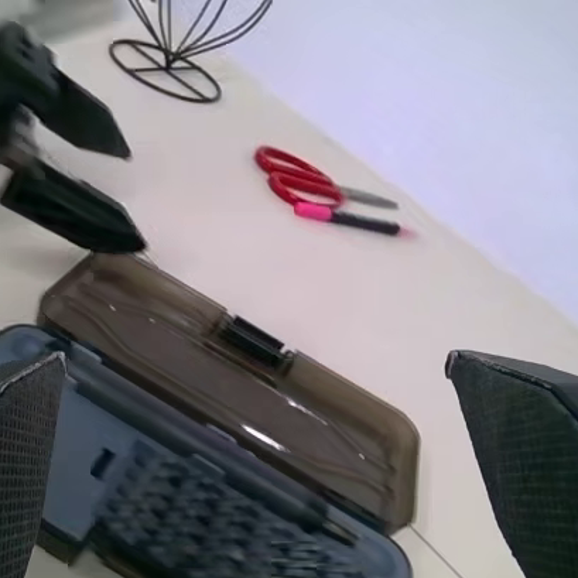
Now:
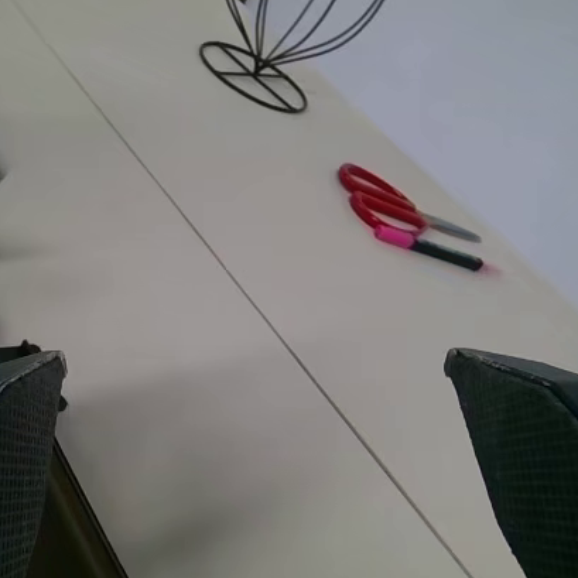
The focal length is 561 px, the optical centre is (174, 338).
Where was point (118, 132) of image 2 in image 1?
hidden
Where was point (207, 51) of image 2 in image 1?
[117, 50]
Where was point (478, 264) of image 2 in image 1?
[395, 229]
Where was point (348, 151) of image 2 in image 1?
[261, 134]
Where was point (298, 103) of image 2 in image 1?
[212, 93]
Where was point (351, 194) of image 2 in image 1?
[268, 175]
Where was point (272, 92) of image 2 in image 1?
[185, 84]
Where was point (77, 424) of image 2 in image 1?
hidden
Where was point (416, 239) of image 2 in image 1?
[334, 211]
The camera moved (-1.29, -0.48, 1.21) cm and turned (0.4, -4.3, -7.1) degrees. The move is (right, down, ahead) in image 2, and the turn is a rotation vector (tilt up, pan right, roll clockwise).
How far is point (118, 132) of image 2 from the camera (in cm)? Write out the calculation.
Same point in image 1: hidden, so can't triangulate
Depth ≈ 39.9 cm
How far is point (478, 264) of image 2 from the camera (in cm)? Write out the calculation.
Same point in image 1: (395, 229)
Lens distortion: small
Corrected for the turn = (395, 229) rotated by (-0.4, 4.3, 7.1) degrees = (457, 261)
Parallax in x = 457 - 478 = -21 px
Pixels from centre = 457 - 174 = 283 px
Depth = (focal length · move right - pixels from centre · move ahead) / parallax = (561 · (-1.29) - 283 · 1.21) / (-21) = (-723.69 - 342.43) / (-21) = -1066.12 / (-21) = 50.8 cm
